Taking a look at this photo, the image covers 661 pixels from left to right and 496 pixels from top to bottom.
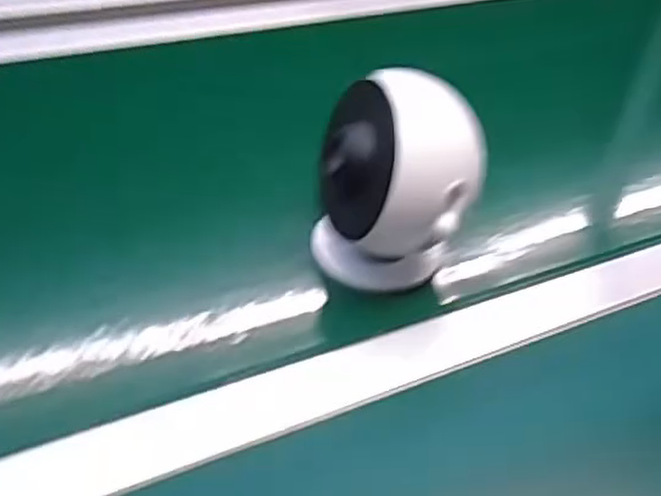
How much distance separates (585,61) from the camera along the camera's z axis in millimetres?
1182

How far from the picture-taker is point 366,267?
51.0cm

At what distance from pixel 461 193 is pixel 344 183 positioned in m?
0.07

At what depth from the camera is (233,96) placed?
1.02 m

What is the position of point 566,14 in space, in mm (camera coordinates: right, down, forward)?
(377, -369, 1148)

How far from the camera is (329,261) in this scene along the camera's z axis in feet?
1.68

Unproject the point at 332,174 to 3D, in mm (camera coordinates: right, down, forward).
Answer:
(2, -47, 467)

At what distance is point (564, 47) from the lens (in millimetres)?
1173

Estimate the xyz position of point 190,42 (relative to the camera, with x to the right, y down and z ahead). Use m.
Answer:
(-0.179, -0.264, 0.975)

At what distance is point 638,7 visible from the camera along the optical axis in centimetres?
112.9

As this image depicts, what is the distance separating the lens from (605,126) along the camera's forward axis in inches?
48.57

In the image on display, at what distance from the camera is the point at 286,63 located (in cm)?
105.4

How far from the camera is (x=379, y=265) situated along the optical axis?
0.51m
